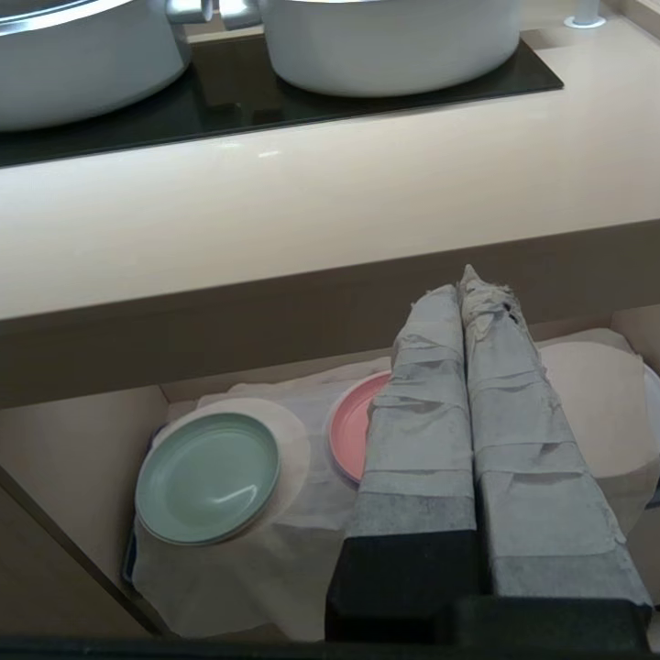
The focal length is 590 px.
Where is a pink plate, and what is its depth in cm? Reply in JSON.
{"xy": [350, 411], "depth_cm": 84.1}
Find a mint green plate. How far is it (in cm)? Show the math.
Location: (208, 478)
Endpoints: (138, 478), (277, 478)
Size in pixels = 277 - 138 = 139 px
Real size ≈ 18.6 cm
Depth = focal length * real size / size in pixels = 590 * 18.6 / 139 = 78.9 cm
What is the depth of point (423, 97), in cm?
65.5
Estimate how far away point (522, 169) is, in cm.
51.9
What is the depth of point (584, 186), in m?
0.490
